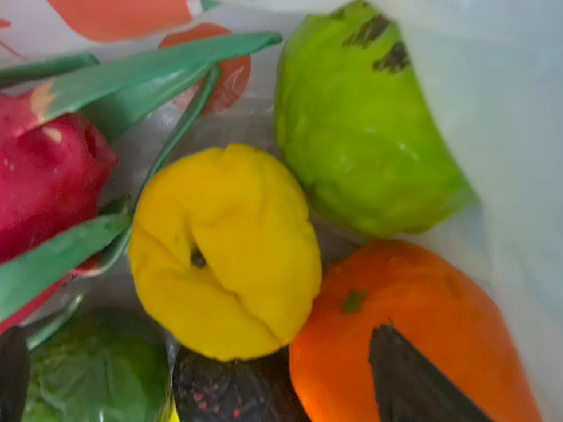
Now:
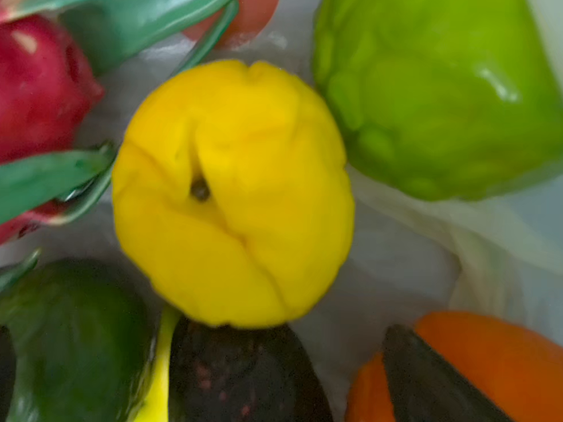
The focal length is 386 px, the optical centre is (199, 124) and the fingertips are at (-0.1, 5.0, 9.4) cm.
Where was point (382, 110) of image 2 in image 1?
[323, 169]
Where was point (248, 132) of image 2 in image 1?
[228, 211]
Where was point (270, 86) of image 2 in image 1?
[239, 172]
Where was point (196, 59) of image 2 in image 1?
[186, 127]
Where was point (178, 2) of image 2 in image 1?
[169, 77]
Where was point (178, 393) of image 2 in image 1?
[186, 420]
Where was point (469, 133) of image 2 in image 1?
[387, 182]
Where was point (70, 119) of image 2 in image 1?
[94, 186]
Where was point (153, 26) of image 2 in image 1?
[151, 97]
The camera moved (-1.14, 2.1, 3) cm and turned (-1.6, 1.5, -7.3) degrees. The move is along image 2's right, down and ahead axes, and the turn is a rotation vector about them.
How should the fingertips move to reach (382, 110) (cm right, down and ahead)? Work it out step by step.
Match in image 1: (323, 169)
Lens distortion: small
With the camera's turn undone = (323, 169) rotated by (1.6, -1.5, 7.3) degrees = (306, 172)
Disparity in x = 306 - 382 = -76 px
Pixels from centre = 306 - 199 = 107 px
Depth = (focal length × move right - pixels from centre × move ahead) / disparity = (386 × (-1.14) - 107 × 3) / (-76) = (-440.04 - 321) / (-76) = -761.04 / (-76) = 10.0 cm
Right of the camera = (x - centre x) × depth / focal length = (382 - 199) × 10.0 / 386 = 4.7 cm
Down from the camera = (y - centre y) × depth / focal length = (110 - 124) × 10.0 / 386 = -0.4 cm
Offset = (right, down, depth) - fingertips = (4.7, -0.4, 10.0) - (-0.1, 5.0, 9.4) = (4.8, -5.4, 0.6) cm
Between the fingers? no
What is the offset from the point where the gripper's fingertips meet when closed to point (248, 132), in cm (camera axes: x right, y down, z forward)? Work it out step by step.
Match in image 1: (228, 211)
Lens distortion: small, but non-square pixels can throw off triangulation
Depth ≈ 9.3 cm
Right of the camera = (x - centre x) × depth / focal length = (248 - 199) × 9.3 / 386 = 1.2 cm
Down from the camera = (y - centre y) × depth / focal length = (132 - 124) × 9.3 / 386 = 0.2 cm
Offset = (right, down, depth) - fingertips = (1.2, 0.2, 9.3) - (-0.1, 5.0, 9.4) = (1.3, -4.8, -0.1) cm
Between the fingers? no
